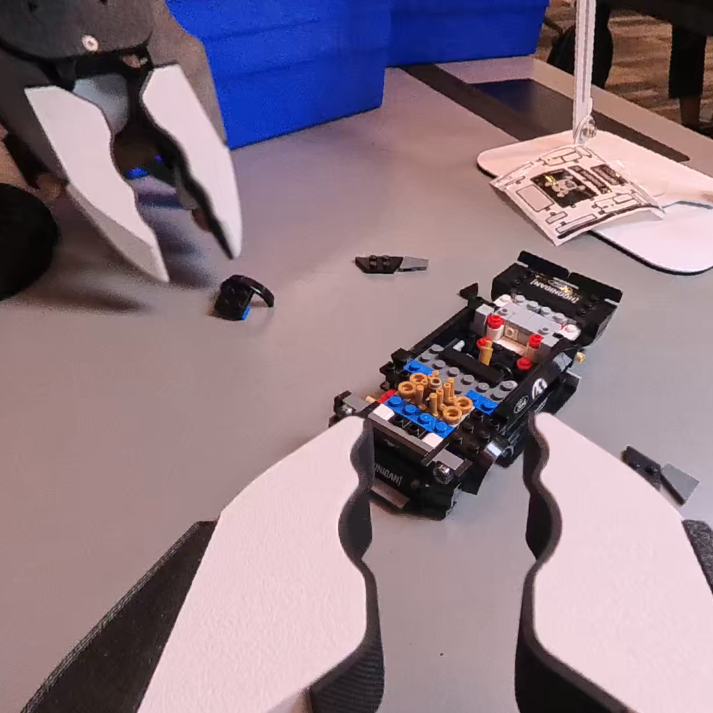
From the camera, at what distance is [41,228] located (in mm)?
382

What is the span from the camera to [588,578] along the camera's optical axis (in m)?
0.072

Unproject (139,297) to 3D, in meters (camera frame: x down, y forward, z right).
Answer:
(-0.026, 0.346, -0.116)

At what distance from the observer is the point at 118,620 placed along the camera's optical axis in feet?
0.251

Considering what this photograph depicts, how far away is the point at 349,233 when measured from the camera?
403 millimetres

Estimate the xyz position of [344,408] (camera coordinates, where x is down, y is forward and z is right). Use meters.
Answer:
(0.025, 0.234, -0.003)

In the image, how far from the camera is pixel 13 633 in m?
0.190

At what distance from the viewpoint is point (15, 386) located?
29.0 cm

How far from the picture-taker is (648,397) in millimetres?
264

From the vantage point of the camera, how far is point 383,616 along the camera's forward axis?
7.32 inches

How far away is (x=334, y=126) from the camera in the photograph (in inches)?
22.05
